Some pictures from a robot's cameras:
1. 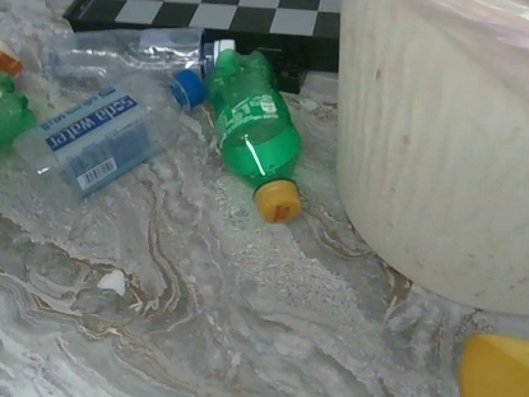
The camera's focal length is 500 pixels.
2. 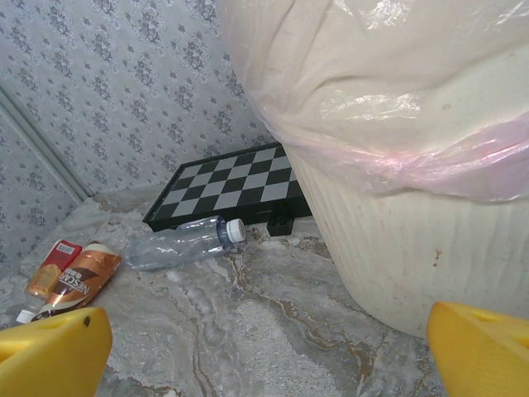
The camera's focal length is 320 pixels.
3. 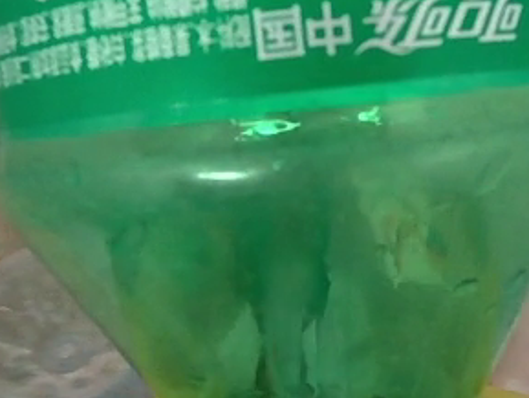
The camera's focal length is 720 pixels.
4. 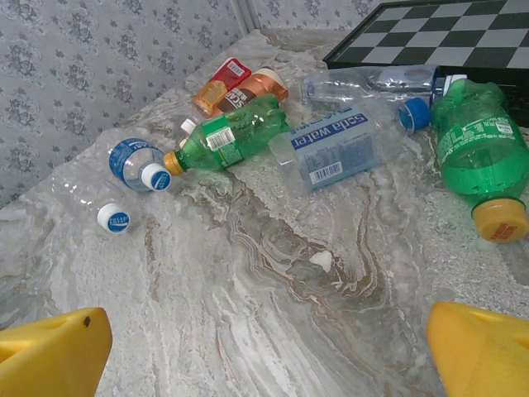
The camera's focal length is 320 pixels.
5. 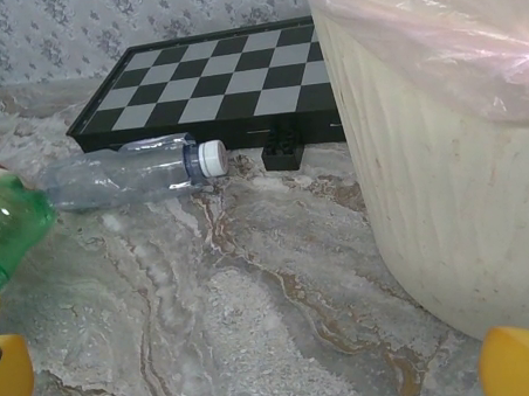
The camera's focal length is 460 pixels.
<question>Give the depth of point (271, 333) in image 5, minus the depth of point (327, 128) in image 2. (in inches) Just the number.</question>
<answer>5.6</answer>
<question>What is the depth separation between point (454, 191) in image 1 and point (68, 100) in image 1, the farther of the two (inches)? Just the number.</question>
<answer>8.3</answer>
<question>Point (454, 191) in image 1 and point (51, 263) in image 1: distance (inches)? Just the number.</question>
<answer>11.0</answer>
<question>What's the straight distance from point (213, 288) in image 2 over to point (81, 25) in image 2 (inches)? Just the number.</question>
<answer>20.9</answer>
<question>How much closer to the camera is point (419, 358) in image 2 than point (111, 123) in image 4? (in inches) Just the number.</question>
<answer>15.6</answer>
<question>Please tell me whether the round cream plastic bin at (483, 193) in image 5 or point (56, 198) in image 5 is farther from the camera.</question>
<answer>point (56, 198) in image 5</answer>
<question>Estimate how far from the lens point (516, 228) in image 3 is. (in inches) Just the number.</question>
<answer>2.4</answer>
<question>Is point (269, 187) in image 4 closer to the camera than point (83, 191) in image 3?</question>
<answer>No.</answer>
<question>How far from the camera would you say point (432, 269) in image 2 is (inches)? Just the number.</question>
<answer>8.5</answer>
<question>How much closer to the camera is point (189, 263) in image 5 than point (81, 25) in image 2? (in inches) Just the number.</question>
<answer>8.1</answer>
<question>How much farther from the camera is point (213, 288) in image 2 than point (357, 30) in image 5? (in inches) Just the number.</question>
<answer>10.7</answer>
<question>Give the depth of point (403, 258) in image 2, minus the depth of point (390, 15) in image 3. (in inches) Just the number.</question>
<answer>6.6</answer>
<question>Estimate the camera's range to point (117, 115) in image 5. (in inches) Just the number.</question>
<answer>19.3</answer>
